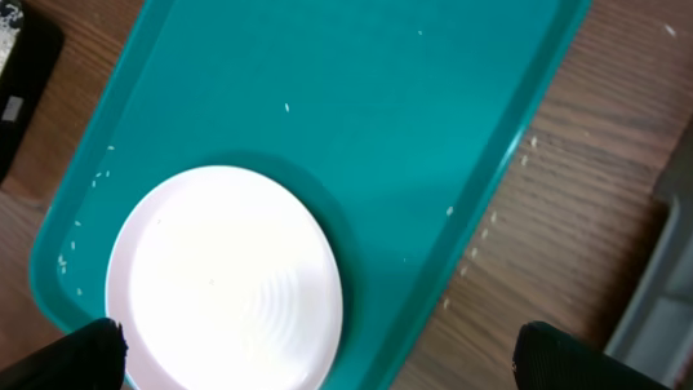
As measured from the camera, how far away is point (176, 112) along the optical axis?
330 mm

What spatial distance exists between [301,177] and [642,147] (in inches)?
8.36

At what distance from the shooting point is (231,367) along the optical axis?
30.3 centimetres

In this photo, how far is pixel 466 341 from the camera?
0.272 metres

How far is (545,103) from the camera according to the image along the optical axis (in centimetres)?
27.0

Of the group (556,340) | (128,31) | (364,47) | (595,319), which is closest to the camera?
(556,340)

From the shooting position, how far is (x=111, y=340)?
8.7 cm

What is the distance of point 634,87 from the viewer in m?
0.260

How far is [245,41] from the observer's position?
319mm

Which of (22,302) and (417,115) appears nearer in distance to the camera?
(417,115)

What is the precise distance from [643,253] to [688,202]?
0.047m

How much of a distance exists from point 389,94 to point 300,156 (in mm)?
76

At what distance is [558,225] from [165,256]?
27.8 cm

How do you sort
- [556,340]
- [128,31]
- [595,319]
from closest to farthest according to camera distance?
[556,340] → [595,319] → [128,31]

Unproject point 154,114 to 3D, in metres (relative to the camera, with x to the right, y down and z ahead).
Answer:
(-0.159, -0.067, 0.335)

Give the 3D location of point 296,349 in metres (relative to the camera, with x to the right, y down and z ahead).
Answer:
(-0.035, 0.107, 0.291)

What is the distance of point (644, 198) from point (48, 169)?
458 millimetres

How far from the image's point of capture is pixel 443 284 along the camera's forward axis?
269 millimetres

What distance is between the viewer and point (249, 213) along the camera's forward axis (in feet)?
0.984

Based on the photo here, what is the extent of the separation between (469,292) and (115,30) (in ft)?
1.176

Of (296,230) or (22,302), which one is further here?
(22,302)

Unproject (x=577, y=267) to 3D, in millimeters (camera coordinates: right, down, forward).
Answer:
(139, 44, 261)

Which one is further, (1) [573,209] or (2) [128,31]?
(2) [128,31]
